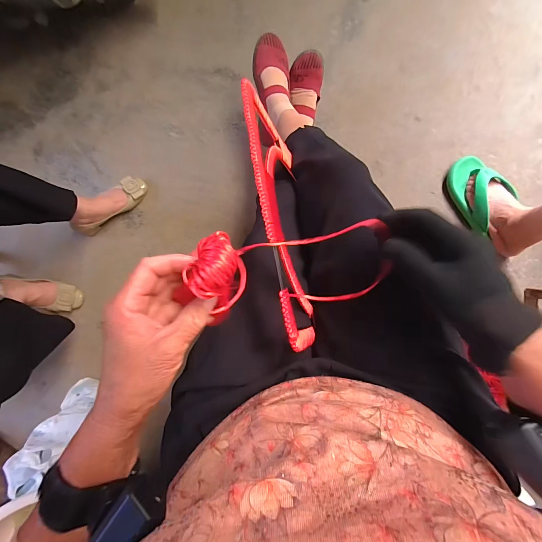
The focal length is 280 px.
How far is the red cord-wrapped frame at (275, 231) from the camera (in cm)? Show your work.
Endpoints: (253, 85), (298, 352)
True size ≈ 36.0 cm
Size in the image = sqrt((298 - 253)^2 + (352 - 85)^2) = 271 px
Depth = focal length * true size / size in the image = 280 * 36.0 / 271 = 37.2 cm
